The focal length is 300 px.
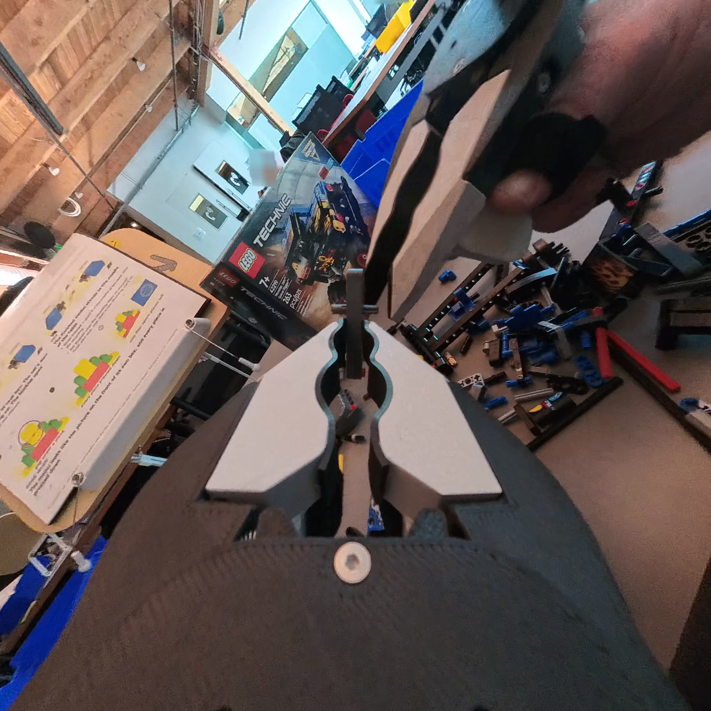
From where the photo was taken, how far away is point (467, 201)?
11.8 cm

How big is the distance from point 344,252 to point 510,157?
1.000 ft

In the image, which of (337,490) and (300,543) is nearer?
(300,543)

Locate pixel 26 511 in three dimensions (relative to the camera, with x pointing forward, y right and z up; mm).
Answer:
(313, -345, -164)

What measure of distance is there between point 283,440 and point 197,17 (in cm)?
784.1

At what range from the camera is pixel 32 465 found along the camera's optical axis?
1.059 ft

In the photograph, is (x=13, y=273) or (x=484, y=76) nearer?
(x=484, y=76)

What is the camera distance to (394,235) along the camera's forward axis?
16.0 cm

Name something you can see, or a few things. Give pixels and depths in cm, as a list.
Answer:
- stand (88, 357): 35.3 cm
- dark grey beam (354, 304): 14.7 cm

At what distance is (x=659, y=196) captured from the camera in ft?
0.68

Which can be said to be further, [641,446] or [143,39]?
[143,39]

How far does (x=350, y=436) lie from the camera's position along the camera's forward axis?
0.30m

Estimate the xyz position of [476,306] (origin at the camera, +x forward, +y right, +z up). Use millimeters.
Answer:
(253, 103, 42)

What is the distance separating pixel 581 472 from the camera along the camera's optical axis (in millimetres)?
159

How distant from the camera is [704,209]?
0.18m

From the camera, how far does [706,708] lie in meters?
0.09

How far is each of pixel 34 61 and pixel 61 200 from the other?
2548mm

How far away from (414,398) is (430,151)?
13.1cm
